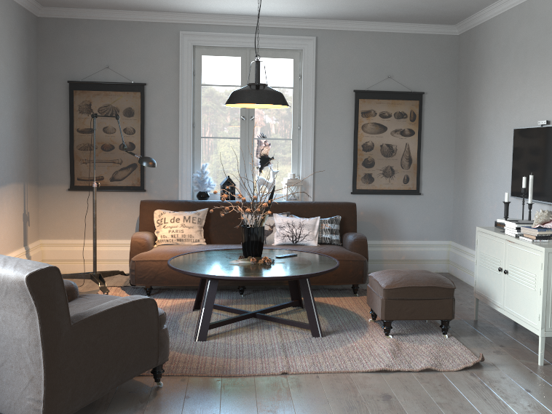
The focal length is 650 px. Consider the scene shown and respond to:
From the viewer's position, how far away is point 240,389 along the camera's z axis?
3634 millimetres

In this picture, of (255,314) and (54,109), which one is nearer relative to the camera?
(255,314)

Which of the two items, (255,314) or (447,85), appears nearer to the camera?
(255,314)

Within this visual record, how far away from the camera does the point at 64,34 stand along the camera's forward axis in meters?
6.74

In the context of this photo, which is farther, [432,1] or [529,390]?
[432,1]

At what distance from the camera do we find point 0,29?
5.67 m

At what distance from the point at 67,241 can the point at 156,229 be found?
1.27 meters

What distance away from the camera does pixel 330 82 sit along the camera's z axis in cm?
696

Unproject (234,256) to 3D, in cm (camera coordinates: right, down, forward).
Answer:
(-33, 39, 517)

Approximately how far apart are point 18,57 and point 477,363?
16.0ft

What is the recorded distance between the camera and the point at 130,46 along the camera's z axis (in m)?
6.79

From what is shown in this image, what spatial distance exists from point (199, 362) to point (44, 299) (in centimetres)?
135

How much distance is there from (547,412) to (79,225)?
5.09 metres

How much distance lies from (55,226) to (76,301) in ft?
10.9

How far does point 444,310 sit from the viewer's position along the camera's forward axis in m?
4.55

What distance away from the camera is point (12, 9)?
19.6ft

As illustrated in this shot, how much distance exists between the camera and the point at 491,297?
189 inches

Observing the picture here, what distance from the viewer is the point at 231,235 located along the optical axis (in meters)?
6.37

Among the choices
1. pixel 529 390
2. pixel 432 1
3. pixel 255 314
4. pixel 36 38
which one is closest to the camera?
pixel 529 390

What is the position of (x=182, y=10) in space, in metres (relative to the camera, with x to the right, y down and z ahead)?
(-0.95, -2.00, 6.60)

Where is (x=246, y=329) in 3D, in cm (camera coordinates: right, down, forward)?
(-22, 90, 482)

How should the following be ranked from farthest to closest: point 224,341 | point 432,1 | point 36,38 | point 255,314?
point 36,38, point 432,1, point 255,314, point 224,341

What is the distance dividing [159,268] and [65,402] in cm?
261
